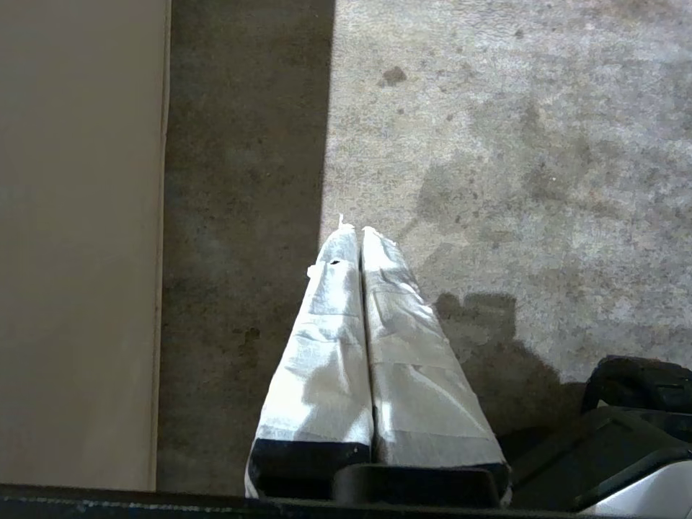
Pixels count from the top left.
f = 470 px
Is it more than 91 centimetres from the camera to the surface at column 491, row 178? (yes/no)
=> No.
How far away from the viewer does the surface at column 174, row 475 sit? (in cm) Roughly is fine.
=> That's 56 centimetres.
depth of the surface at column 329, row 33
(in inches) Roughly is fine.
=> Estimated at 20 inches.
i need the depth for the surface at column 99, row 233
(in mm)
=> I'd estimate 258 millimetres.
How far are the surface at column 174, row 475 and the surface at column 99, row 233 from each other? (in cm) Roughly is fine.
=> Around 42 centimetres.
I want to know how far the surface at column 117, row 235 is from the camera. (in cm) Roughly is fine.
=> Roughly 28 centimetres.
